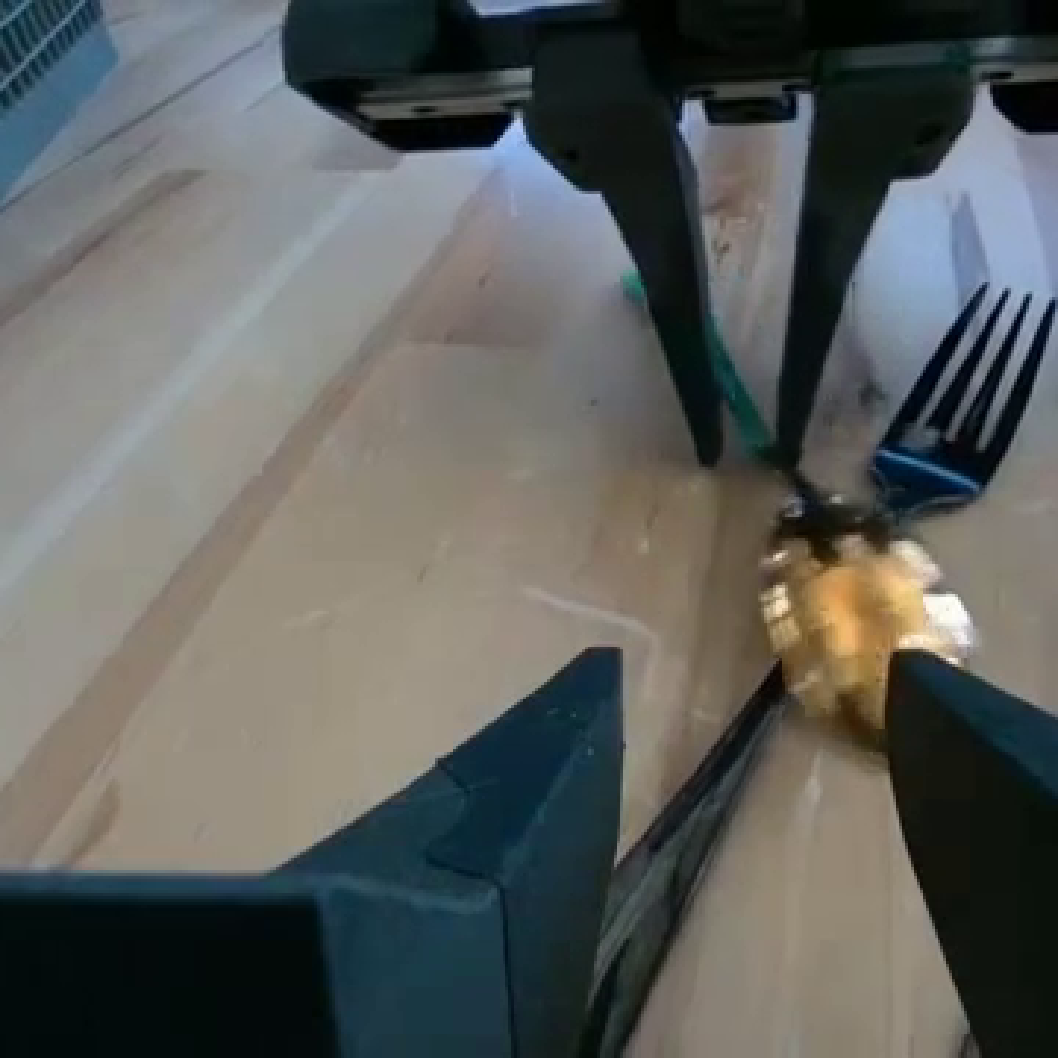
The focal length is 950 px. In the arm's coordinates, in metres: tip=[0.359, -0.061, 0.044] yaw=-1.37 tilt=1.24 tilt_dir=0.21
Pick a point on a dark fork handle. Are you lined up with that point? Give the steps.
Dark fork handle: pixel (686, 839)
Going straight down, the gripper lands at: (723, 911)
Error right in the image ≈ -0.005 m
Error up in the image ≈ 0.012 m
Image right, in the arm's axes = (cos(yaw), sin(yaw)) = (cos(-1.37), sin(-1.37)) = (0.199, -0.980)
Image up, in the arm's axes = (-sin(yaw), cos(yaw)) = (0.980, 0.199)
Move = error right * image right + error up * image up = -0.005 * (0.199, -0.980) + 0.012 * (0.980, 0.199) = (0.011, 0.007) m
Goal = tip + move = (0.359, -0.061) + (0.011, 0.007) = (0.370, -0.054) m
Distance to move = sqrt(0.011^2 + 0.007^2) = 0.013 m
Lined up (within 0.02 m)? 0.013 < 0.02, so yes
